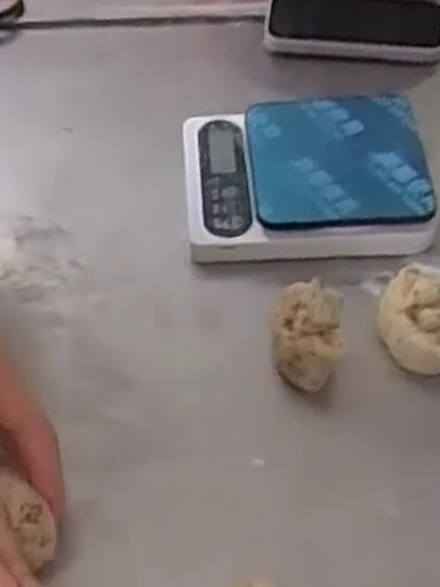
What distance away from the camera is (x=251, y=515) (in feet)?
1.749

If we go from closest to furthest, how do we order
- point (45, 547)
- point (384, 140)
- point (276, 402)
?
point (45, 547)
point (276, 402)
point (384, 140)

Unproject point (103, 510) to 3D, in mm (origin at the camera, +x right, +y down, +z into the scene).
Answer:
(-71, 133, 536)

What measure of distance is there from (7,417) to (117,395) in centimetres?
12.2

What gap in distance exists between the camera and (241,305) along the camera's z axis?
0.634 metres

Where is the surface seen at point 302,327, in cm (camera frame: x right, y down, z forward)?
(5.1, 2.2, 56.9)

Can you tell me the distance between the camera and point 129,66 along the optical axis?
2.725 ft

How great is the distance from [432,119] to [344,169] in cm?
21.7

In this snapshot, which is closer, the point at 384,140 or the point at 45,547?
the point at 45,547

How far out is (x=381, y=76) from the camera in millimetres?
815

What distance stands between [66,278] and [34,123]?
18.7cm

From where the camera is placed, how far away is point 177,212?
66.5 centimetres

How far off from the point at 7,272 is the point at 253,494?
0.816ft

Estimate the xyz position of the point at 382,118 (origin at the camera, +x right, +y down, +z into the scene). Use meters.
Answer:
(0.118, -0.126, 0.704)

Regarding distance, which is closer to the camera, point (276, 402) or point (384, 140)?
point (276, 402)

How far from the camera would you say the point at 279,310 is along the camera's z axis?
602mm

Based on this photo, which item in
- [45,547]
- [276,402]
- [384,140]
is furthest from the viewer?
[384,140]

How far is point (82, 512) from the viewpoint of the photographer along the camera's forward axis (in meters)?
0.537

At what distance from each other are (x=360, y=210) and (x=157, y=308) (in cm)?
15.5

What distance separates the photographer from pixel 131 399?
58.6cm

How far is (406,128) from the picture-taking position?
27.49 inches

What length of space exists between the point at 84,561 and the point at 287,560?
120mm
